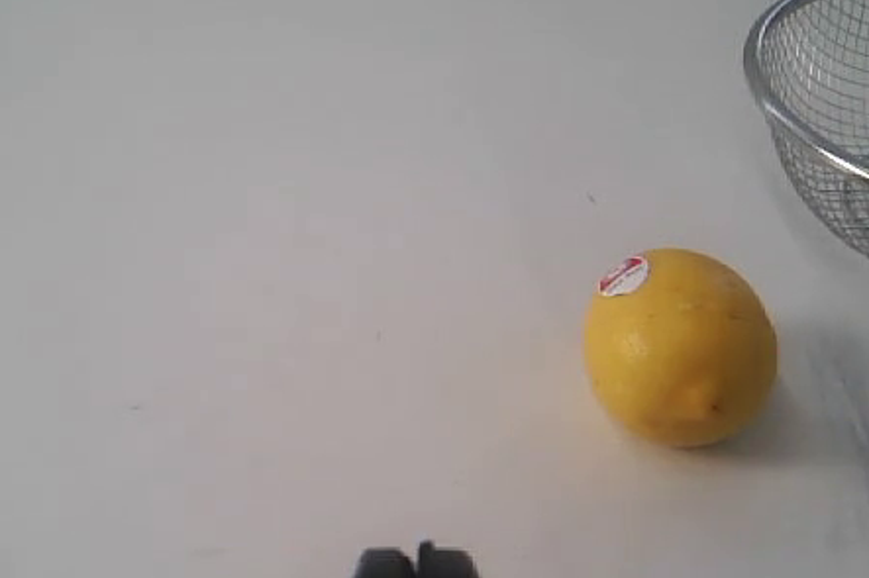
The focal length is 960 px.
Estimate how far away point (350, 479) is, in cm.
29.1
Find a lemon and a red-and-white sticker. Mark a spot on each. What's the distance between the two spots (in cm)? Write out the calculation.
Lemon: pixel (681, 347), depth ≈ 26.5 cm
Red-and-white sticker: pixel (628, 277), depth ≈ 28.6 cm
Offset in the image plane ≈ 2.3 cm
Depth offset = 28.6 - 26.5 = 2.1 cm
Straight-line distance = √(offset in the image plane² + depth offset²) = √(2.3² + 2.1²) = 3.1 cm
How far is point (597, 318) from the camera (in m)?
0.289
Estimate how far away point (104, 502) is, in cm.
28.6
